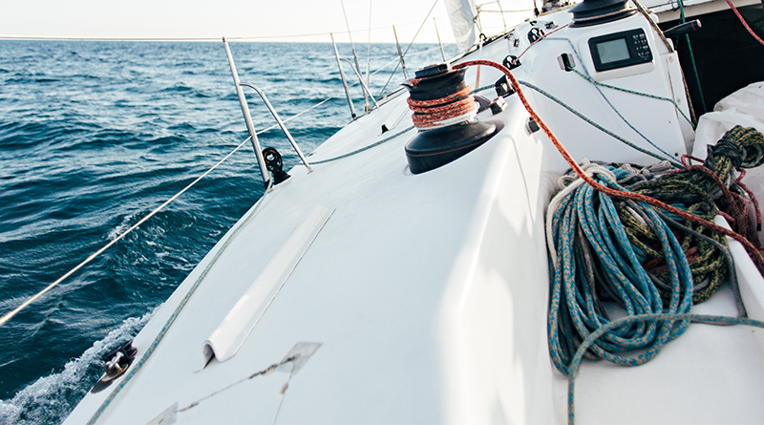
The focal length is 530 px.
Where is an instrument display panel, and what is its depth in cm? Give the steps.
Position in the image: (620, 50)
Edge pixels: (591, 54), (649, 46)
Apparent size = √((649 − 591)² + (54 − 46)²) = 59 px
Real size ≈ 18.2 cm
Depth = focal length × real size / apparent size = 530 × 18.2 / 59 = 163.5 cm
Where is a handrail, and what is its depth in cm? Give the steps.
Position in the image: (247, 116)
Edge pixels: (222, 37), (266, 186)
Apparent size = √((266 − 222)² + (186 − 37)²) = 155 px
Real size ≈ 49.0 cm
Depth = focal length × real size / apparent size = 530 × 49.0 / 155 = 167.5 cm
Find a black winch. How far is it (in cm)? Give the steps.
Position in the image: (443, 118)
Edge pixels: (442, 63), (443, 164)
Apparent size = √((443 − 442)² + (164 − 63)²) = 101 px
Real size ≈ 20.9 cm
Depth = focal length × real size / apparent size = 530 × 20.9 / 101 = 109.7 cm
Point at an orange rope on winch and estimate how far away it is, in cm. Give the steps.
Position in the image: (441, 108)
Edge pixels: (412, 116), (474, 100)
Apparent size = √((474 − 412)² + (116 − 100)²) = 64 px
Real size ≈ 13.1 cm
Depth = focal length × real size / apparent size = 530 × 13.1 / 64 = 108.5 cm
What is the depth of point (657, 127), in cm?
164.8
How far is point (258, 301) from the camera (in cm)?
94.1
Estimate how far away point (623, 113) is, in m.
1.673
